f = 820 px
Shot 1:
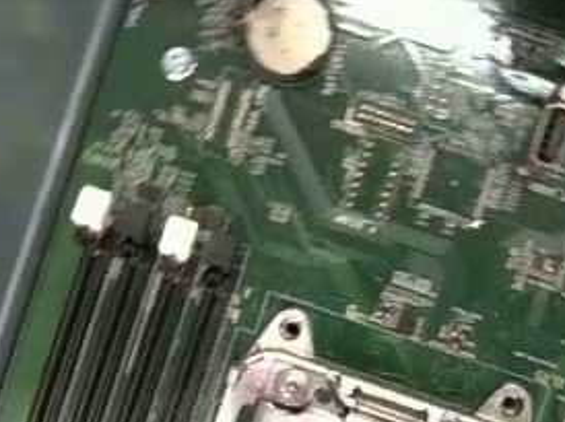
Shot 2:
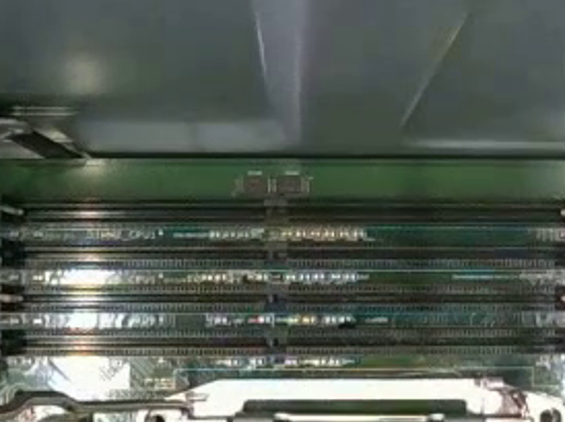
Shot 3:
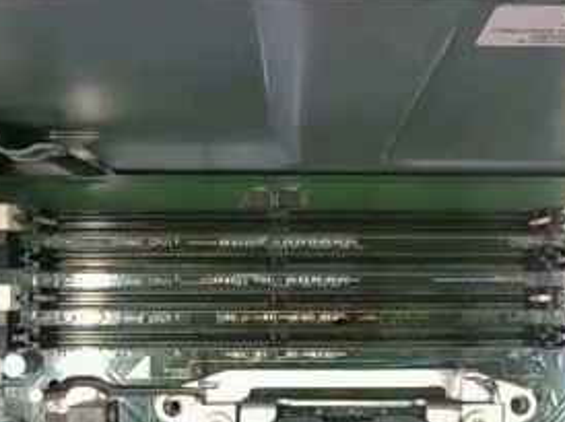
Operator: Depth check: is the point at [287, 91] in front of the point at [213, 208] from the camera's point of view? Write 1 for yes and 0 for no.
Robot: 1
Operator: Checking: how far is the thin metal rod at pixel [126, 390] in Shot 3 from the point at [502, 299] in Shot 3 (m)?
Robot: about 0.104m
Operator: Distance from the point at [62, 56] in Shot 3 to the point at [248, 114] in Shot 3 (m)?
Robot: about 0.042m
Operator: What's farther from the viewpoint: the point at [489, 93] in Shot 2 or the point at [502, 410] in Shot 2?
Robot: the point at [502, 410] in Shot 2
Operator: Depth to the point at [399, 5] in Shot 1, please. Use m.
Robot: about 0.202m
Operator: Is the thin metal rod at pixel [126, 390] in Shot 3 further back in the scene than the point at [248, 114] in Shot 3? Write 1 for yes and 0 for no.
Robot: 1
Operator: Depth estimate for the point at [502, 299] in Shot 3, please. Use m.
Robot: about 0.218m
